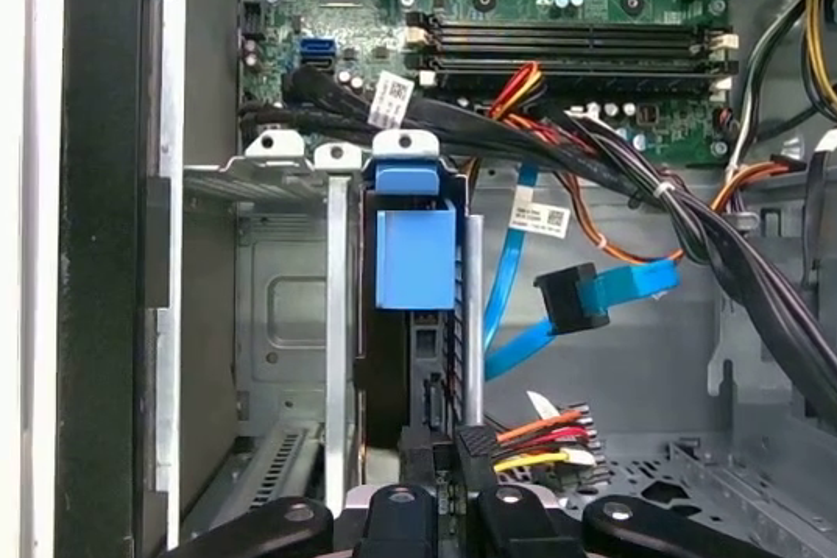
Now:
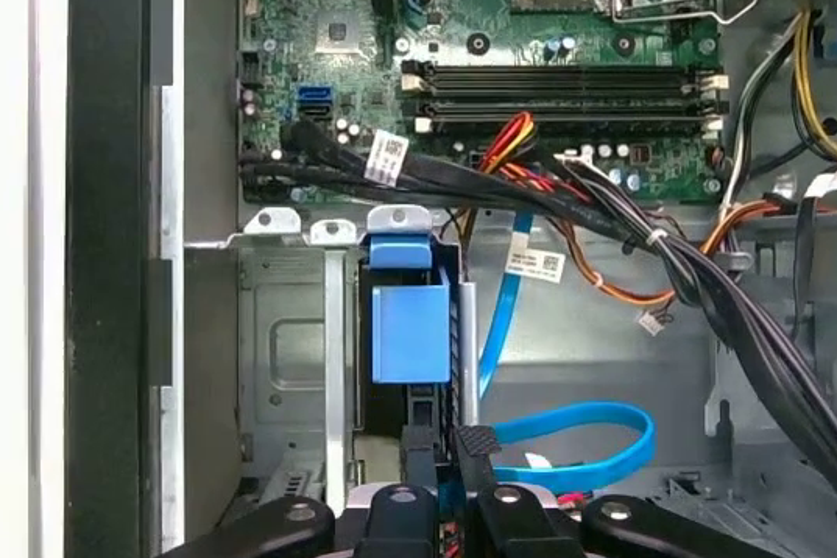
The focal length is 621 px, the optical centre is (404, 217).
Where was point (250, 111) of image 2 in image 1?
[251, 62]
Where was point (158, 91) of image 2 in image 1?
[159, 3]
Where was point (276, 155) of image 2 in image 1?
[277, 105]
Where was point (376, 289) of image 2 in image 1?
[381, 212]
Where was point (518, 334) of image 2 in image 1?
[520, 296]
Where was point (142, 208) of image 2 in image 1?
[141, 122]
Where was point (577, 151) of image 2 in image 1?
[583, 108]
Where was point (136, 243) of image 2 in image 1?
[134, 159]
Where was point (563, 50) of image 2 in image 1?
[571, 8]
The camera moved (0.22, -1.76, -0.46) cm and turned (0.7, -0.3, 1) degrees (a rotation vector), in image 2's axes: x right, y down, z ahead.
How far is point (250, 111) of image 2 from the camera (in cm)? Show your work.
In image 1: (251, 62)
Lens distortion: small
With the camera's turn undone = (251, 62) rotated by (-0.7, 0.3, -1) degrees = (252, 73)
Parallax in y = 73 − 111 = -38 px
Pixels from centre = 73 − 217 = -144 px
Depth = (focal length × move down − pixels from centre × move ahead) ÷ parallax = (621 × (-1.76) − (-144) × (-0.46)) ÷ (-38) = (-1092.96 − 66.24) ÷ (-38) = -1159.2 ÷ (-38) = 30.5 cm
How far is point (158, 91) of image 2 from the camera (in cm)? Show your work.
In image 1: (159, 3)
Lens distortion: small
With the camera's turn undone = (159, 3) rotated by (-0.7, 0.3, -1) degrees = (160, 16)
Parallax in y = 16 − 91 = -75 px
Pixels from centre = 16 − 217 = -201 px
Depth = (focal length × move down − pixels from centre × move ahead) ÷ parallax = (621 × (-1.76) − (-201) × (-0.46)) ÷ (-75) = (-1092.96 − 92.46) ÷ (-75) = -1185.42 ÷ (-75) = 15.8 cm
